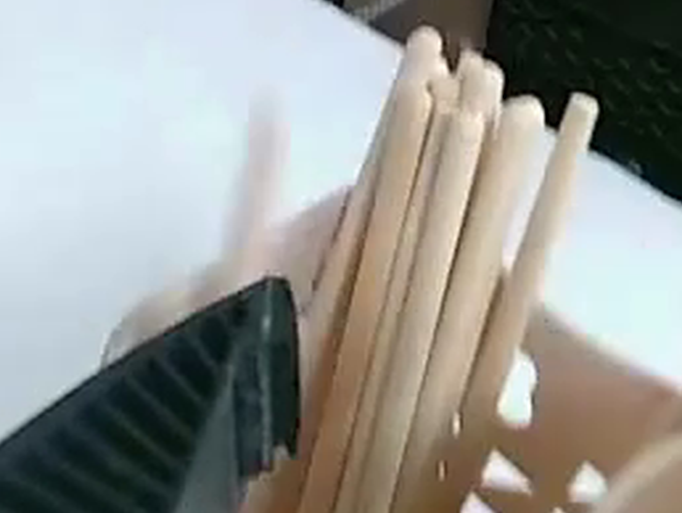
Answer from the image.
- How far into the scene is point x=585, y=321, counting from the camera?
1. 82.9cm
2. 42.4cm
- 2
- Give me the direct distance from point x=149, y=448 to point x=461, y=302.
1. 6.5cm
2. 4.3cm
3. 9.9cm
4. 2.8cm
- 3
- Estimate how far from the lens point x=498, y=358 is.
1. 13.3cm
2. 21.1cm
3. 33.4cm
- 2
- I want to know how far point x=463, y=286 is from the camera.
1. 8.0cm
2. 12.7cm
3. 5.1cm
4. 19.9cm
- 4
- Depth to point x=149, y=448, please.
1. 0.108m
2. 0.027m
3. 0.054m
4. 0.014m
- 1
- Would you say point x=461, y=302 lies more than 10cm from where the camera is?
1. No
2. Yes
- 2
